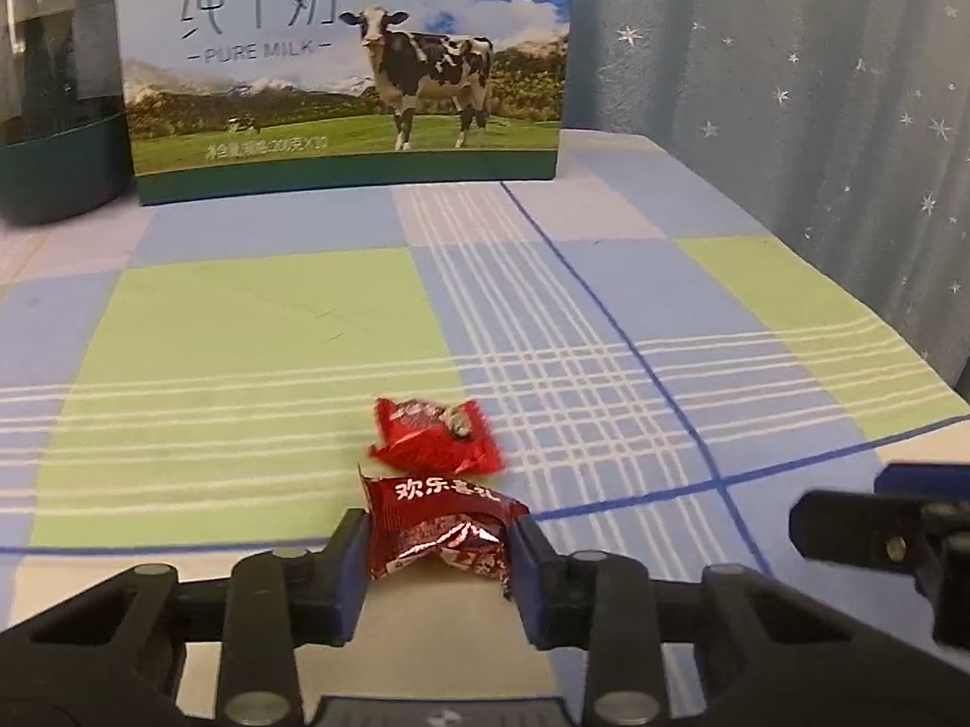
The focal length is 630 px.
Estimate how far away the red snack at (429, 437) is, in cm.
18.6
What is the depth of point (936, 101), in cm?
62.0
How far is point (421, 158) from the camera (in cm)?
37.9
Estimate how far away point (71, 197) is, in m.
0.337
